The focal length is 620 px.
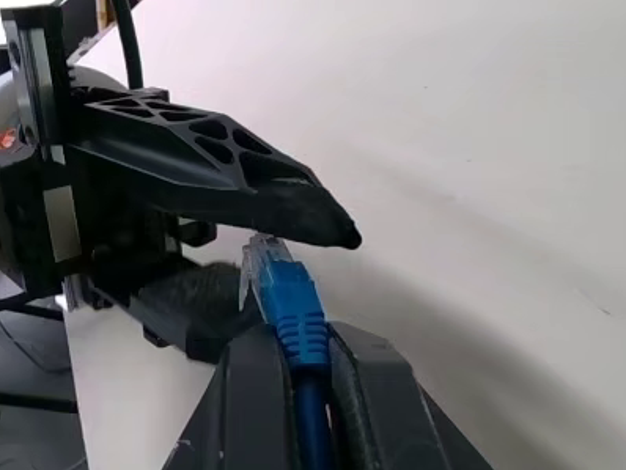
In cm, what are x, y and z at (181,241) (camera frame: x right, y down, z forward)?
(-3.6, 0.2, 17.0)

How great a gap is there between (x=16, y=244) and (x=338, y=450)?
0.103m

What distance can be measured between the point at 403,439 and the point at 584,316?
11.3cm

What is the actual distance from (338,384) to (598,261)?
11.6 centimetres

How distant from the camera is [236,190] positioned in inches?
4.42

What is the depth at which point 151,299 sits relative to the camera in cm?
15.2

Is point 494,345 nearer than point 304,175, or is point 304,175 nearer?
point 304,175

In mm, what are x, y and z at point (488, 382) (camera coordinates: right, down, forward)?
(45, 38, 164)

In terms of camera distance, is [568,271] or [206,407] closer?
[206,407]

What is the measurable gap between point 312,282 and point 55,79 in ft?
0.264

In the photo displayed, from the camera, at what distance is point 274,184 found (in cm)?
11.5

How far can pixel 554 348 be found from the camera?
6.34 inches

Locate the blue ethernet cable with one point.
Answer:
[307,453]

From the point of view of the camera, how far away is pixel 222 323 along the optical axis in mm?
133

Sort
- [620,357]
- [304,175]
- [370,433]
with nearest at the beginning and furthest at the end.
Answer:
[370,433], [304,175], [620,357]

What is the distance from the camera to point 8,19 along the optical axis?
0.130 meters

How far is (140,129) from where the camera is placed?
13.3cm

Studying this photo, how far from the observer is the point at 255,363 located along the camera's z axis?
7.6 centimetres
